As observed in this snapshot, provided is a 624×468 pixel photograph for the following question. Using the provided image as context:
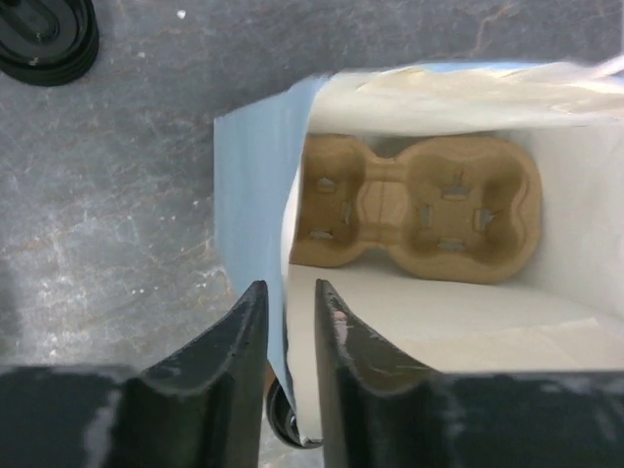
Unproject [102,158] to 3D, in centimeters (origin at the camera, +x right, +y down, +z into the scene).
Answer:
(-19.3, -7.0, 38.1)

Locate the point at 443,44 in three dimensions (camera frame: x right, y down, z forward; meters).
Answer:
(0.158, -0.230, 0.515)

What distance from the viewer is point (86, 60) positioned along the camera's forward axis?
1.119 feet

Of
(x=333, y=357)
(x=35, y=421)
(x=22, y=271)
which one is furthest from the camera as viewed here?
(x=22, y=271)

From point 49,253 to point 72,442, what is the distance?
0.41 m

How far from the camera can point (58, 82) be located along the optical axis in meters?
0.35

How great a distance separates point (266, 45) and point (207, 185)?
157 mm

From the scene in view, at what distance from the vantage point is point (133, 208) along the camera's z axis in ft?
1.30

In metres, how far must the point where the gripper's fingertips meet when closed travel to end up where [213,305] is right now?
0.31

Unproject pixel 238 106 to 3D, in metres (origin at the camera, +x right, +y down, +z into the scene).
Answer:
(-0.075, -0.129, 0.425)

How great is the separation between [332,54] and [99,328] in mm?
370

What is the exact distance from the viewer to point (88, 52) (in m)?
0.33

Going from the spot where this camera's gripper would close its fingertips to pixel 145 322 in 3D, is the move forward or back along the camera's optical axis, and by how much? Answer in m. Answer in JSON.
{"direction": "forward", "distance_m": 0.261}

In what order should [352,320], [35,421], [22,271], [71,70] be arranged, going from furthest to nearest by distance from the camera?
[22,271] > [71,70] > [352,320] > [35,421]

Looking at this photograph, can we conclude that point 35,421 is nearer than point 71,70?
Yes

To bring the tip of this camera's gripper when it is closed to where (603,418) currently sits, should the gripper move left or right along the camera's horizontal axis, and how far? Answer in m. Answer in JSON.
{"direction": "right", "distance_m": 0.030}

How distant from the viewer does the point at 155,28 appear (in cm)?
38.7

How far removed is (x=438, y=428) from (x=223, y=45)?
0.44m

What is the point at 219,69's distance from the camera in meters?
0.41

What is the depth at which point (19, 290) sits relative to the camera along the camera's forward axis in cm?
36.4

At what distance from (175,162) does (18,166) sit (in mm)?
134

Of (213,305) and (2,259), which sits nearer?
(2,259)

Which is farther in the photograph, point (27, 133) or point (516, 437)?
point (27, 133)

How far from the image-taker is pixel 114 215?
1.279 feet

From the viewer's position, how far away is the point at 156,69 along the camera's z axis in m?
0.39

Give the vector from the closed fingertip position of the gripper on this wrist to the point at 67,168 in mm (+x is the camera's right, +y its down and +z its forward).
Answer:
(-213, -79, 221)

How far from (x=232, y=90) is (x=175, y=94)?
5.6 centimetres
